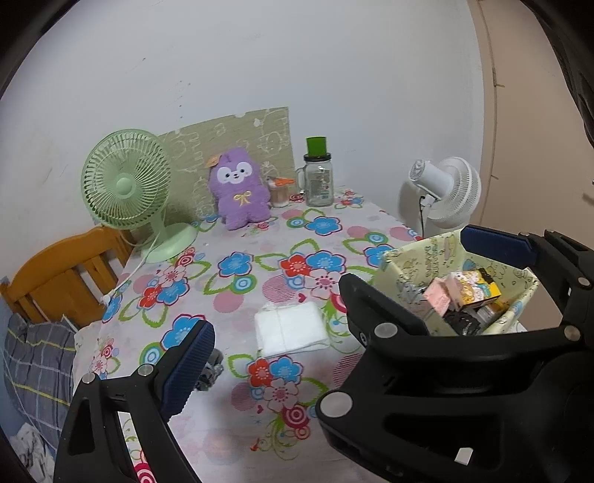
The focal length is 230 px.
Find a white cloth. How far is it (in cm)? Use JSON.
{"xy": [289, 329], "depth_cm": 27.8}
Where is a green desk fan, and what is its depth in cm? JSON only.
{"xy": [126, 171], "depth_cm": 31.9}
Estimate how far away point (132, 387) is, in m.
0.06
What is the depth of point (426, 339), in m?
0.06
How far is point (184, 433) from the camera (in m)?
0.18
